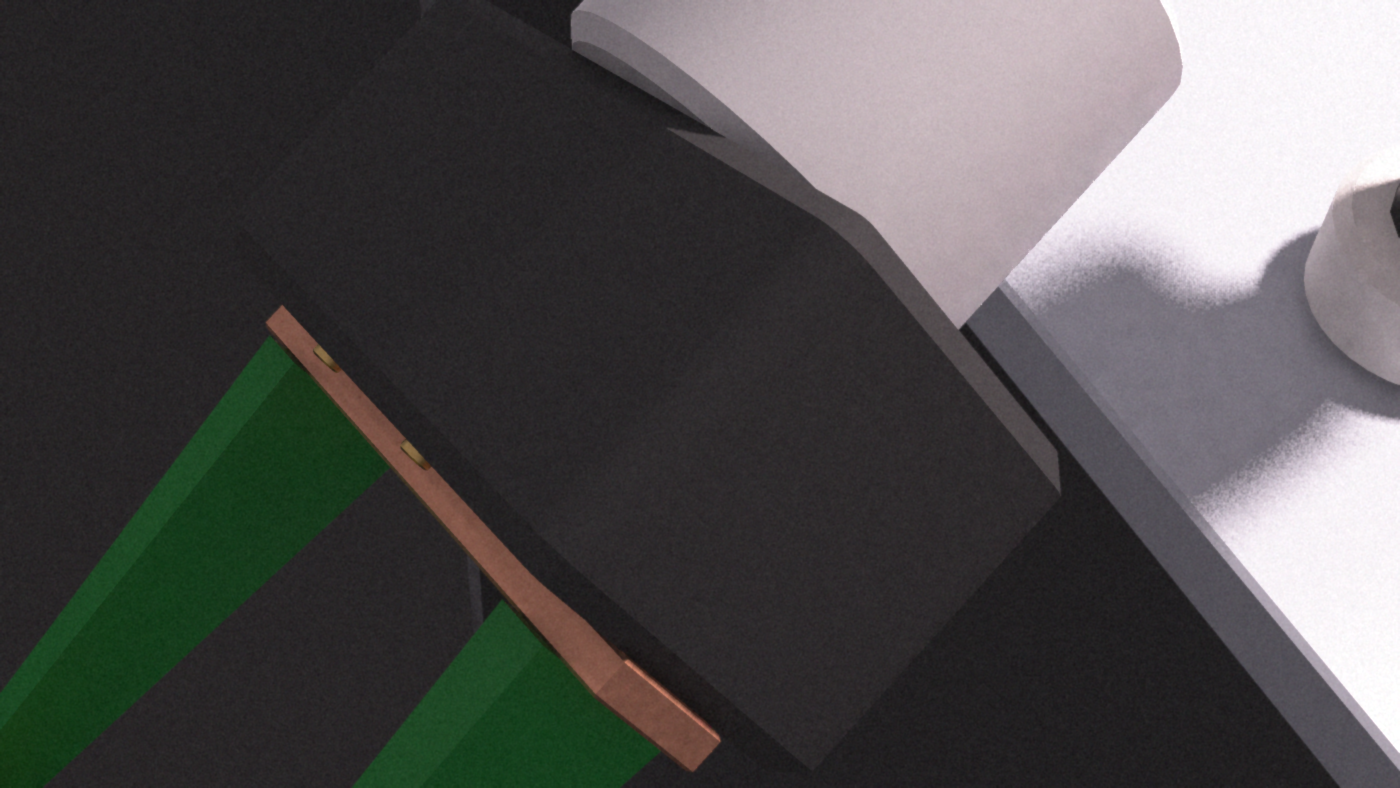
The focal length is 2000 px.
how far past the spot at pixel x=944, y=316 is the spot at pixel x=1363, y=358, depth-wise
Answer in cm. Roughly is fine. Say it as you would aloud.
Thirty centimetres

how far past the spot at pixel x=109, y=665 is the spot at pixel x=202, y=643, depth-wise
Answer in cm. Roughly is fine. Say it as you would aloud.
One hundred seven centimetres

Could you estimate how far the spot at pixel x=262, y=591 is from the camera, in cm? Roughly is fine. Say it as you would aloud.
One hundred forty-one centimetres

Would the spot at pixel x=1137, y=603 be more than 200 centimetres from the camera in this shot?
No

